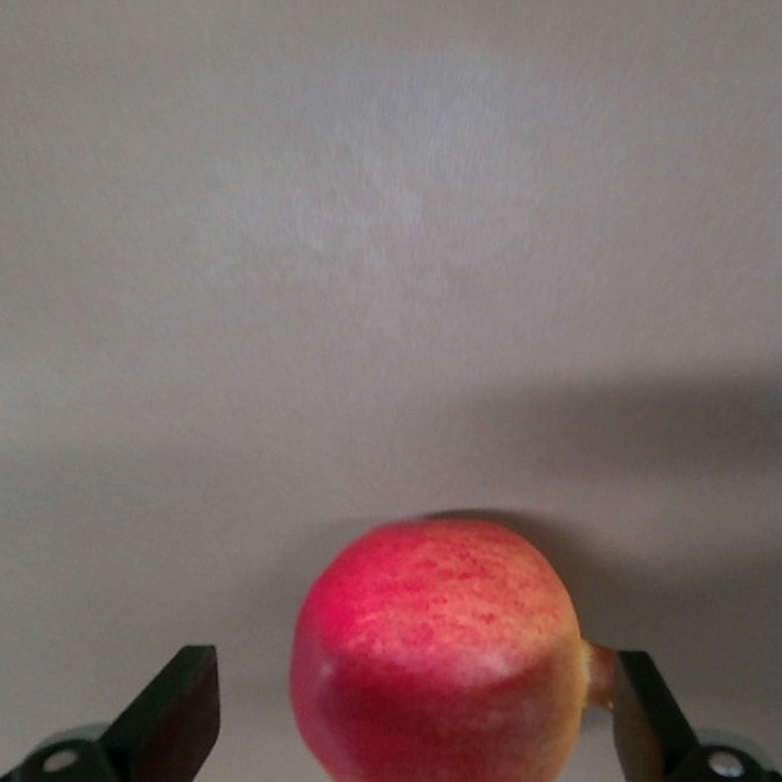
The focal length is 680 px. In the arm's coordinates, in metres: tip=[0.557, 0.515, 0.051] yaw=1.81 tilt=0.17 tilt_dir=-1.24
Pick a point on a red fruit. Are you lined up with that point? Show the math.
Red fruit: at (436, 671)
Going straight down, the gripper lands at: (421, 666)
Offset right in the image ≈ 0.006 m
Offset up in the image ≈ 0.003 m
Image right, in the arm's axes = (cos(yaw), sin(yaw)) = (cos(1.81), sin(1.81)) = (-0.237, 0.972)
Image up, in the arm's axes = (-sin(yaw), cos(yaw)) = (-0.972, -0.237)
Move = offset right × image right + offset up × image up = 0.006 × (-0.237, 0.972) + 0.003 × (-0.972, -0.237) = (-0.004, 0.005) m
Target = tip + move = (0.557, 0.515) + (-0.004, 0.005) = (0.553, 0.520) m
Distance to move = √((-0.004)² + 0.005²) = 0.006 m
Lined up (within 0.02 m)? 0.006 < 0.02, so yes
